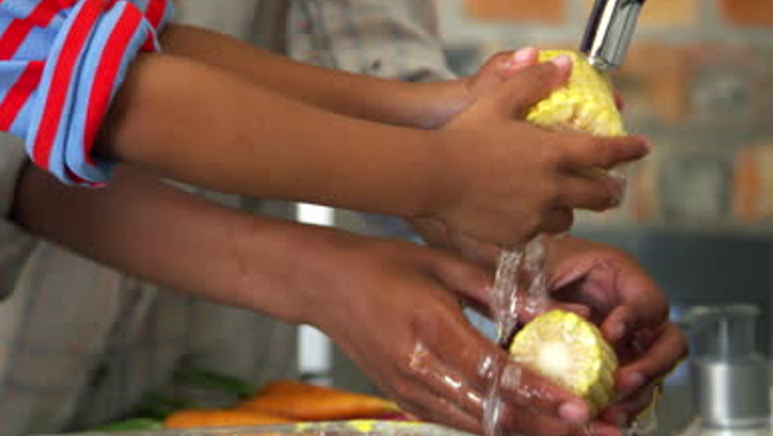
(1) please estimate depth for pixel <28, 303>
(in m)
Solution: 1.44 m.
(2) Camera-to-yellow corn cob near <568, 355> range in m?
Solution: 1.08 m.
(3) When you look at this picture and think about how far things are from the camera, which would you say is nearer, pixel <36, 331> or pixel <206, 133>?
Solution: Pixel <206, 133>.
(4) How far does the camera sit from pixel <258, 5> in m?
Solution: 1.50 m.
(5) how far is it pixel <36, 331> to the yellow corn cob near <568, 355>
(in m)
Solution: 0.49 m.
